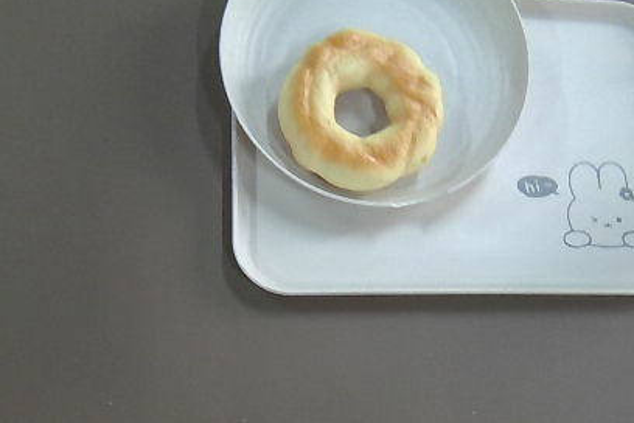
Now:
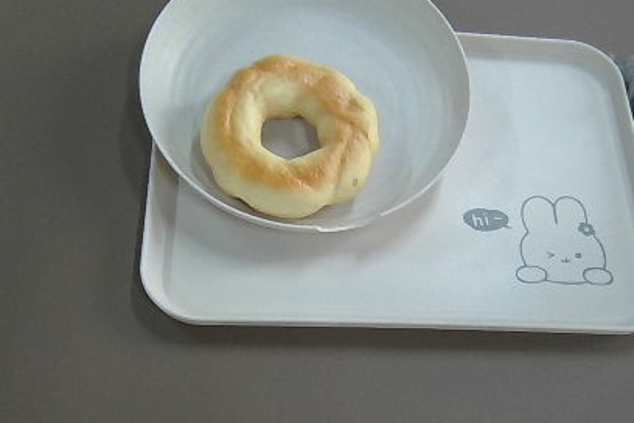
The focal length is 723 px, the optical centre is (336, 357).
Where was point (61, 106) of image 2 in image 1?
[139, 76]
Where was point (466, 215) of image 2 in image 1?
[520, 182]
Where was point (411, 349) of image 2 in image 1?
[471, 312]
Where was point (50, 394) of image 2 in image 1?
[163, 361]
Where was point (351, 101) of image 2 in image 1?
[420, 79]
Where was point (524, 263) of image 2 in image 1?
[570, 228]
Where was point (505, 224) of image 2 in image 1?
[554, 191]
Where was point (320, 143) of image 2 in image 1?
[390, 119]
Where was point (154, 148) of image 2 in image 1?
[235, 123]
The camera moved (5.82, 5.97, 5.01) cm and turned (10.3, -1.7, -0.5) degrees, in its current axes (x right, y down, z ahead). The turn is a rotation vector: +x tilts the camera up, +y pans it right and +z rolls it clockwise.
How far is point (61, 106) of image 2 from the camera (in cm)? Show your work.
Match in image 1: (139, 76)
Lens distortion: small
Corrected for the turn = (139, 76) rotated by (-10.3, 1.7, 0.5) degrees = (173, 217)
Shift in x = 173 - 61 = 112 px
Pixels from centre = 173 - 336 = -163 px
Depth = (focal length × move right - pixels from centre × move ahead) / shift = (723 × 5.82 - (-163) × 5.01) / 112 = (4207.86 - (-816.63)) / 112 = 5024.49 / 112 = 44.9 cm
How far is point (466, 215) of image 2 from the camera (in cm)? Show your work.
Match in image 1: (520, 182)
Lens distortion: small
Corrected for the turn = (520, 182) rotated by (-10.3, 1.7, 0.5) degrees = (539, 316)
Shift in y = 316 - 215 = 101 px
Pixels from centre = 316 - 357 = -41 px
Depth = (focal length × move down - pixels from centre × move ahead) / shift = (723 × 5.97 - (-41) × 5.01) / 101 = (4316.31 - (-205.41)) / 101 = 4521.72 / 101 = 44.8 cm
